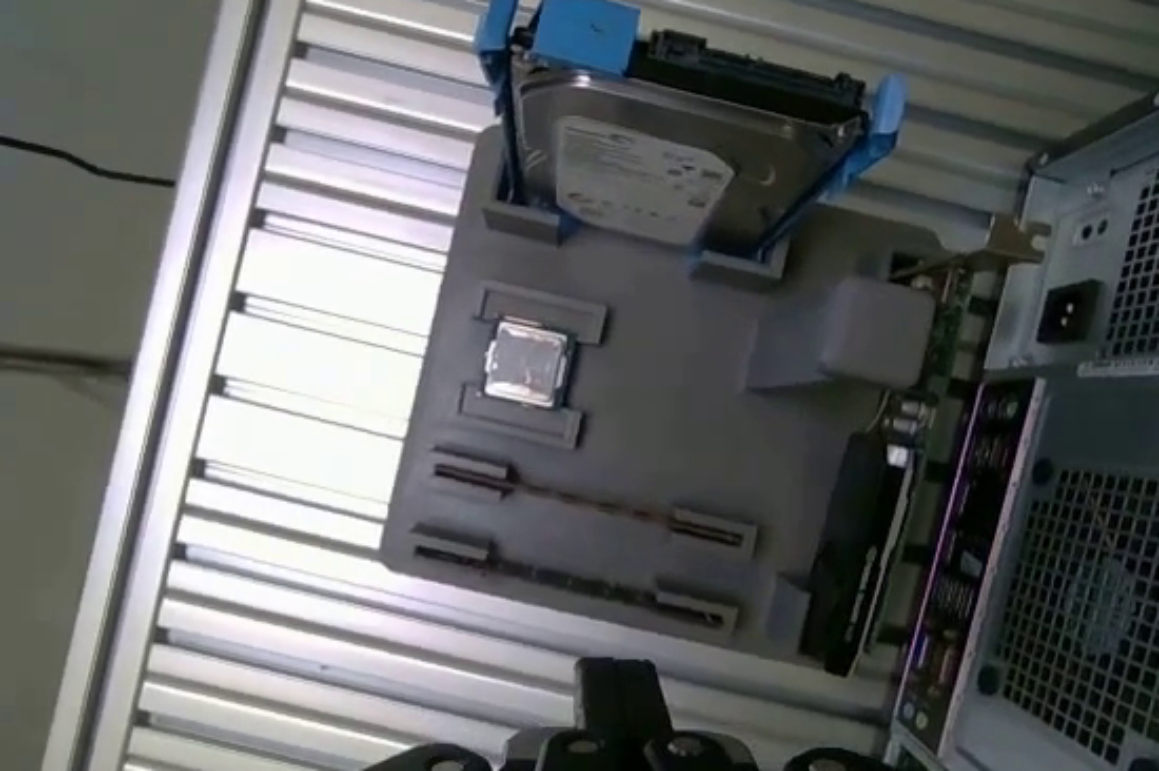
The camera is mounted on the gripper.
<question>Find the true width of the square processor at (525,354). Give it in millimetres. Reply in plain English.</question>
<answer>The square processor at (525,354) measures 36mm across.</answer>
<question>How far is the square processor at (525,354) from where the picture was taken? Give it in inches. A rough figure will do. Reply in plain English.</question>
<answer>In camera coordinates, the square processor at (525,354) has a depth of 14in.</answer>
